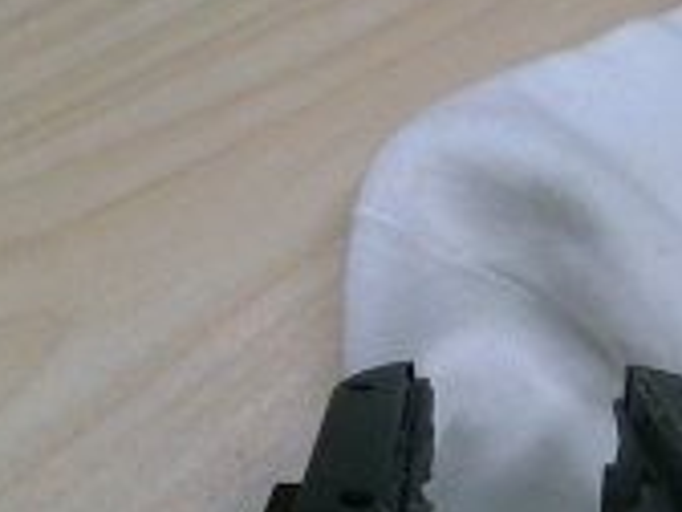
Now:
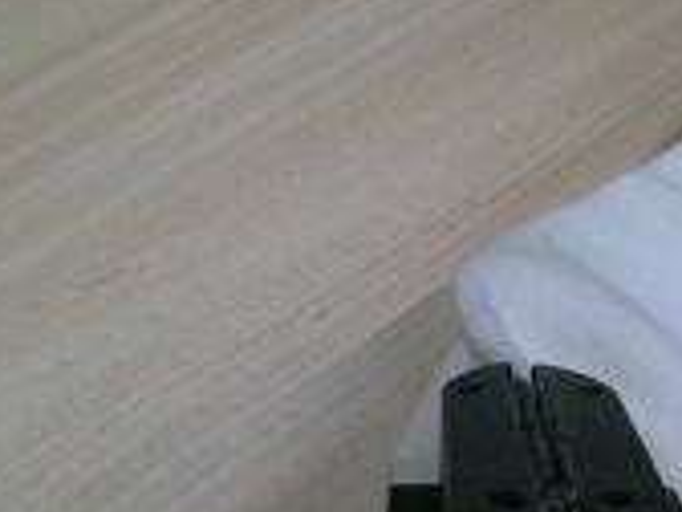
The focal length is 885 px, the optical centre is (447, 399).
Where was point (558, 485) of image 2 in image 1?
on the gripper
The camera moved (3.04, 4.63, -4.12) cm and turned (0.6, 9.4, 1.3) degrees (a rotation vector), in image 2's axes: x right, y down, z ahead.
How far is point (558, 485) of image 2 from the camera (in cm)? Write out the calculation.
Same point in image 1: it moves with the camera, so can't triangulate
Estimated depth ≈ 8.9 cm
